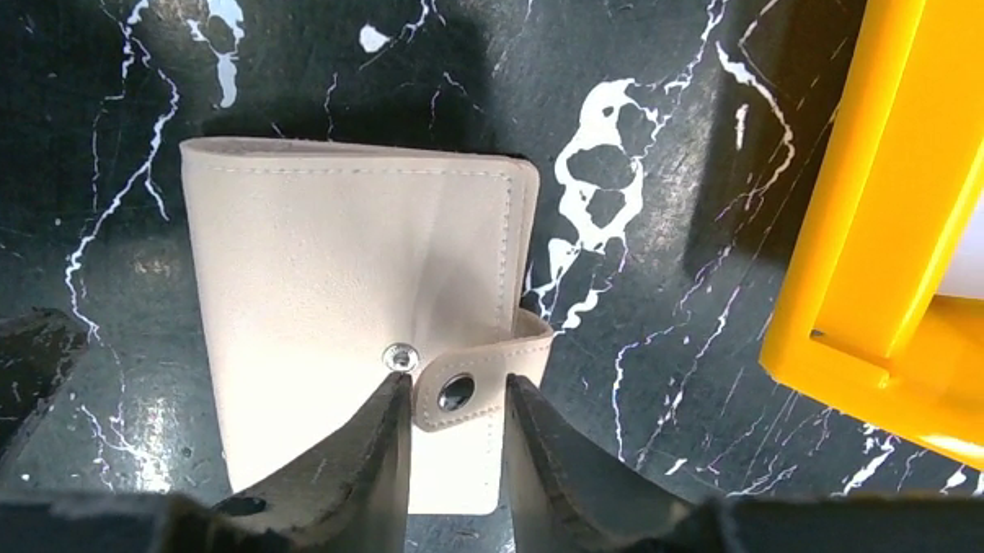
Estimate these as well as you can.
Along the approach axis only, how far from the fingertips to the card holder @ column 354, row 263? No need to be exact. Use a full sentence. The fingertips would draw even with the card holder after a forward move of 0.02 m.
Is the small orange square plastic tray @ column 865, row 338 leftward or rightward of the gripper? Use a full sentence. For alignment with the small orange square plastic tray, the direction of travel is right.
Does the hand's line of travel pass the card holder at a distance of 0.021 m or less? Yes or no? no
